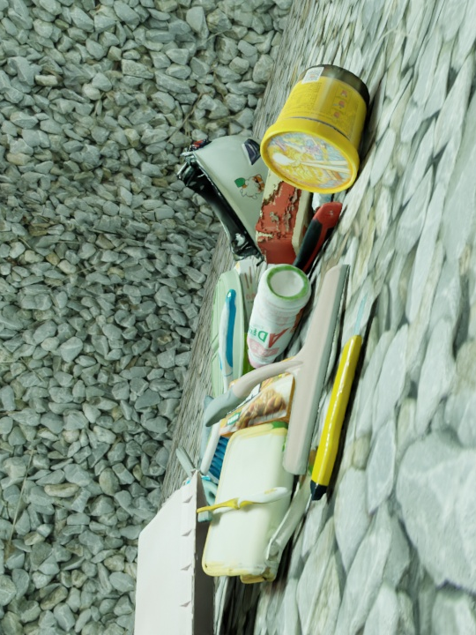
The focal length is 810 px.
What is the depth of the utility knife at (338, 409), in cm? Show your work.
Opposite edges: (365, 295), (314, 501)
True size parallel to the image plane ≈ 19.1 cm
Apparent size = √((365 − 314)² + (501 − 295)²) = 212 px
Depth = focal length × true size / apparent size = 810 × 19.1 / 212 = 73.0 cm
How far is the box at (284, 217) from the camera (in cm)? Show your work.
Opposite edges: (290, 184), (272, 263)
True size parallel to the image plane ≈ 11.3 cm
Apparent size = √((290 − 272)² + (263 − 184)²) = 81 px
Depth = focal length × true size / apparent size = 810 × 11.3 / 81 = 113.0 cm
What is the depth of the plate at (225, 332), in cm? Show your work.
Opposite edges: (228, 270), (226, 390)
True size parallel to the image plane ≈ 19.0 cm
Apparent size = √((228 − 226)² + (390 − 270)²) = 120 px
Depth = focal length × true size / apparent size = 810 × 19.0 / 120 = 128.2 cm
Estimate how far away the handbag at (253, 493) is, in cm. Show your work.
Opposite edges: (280, 422), (210, 575)
True size parallel to the image plane ≈ 17.7 cm
Apparent size = √((280 − 210)² + (575 − 422)²) = 168 px
Depth = focal length × true size / apparent size = 810 × 17.7 / 168 = 85.3 cm
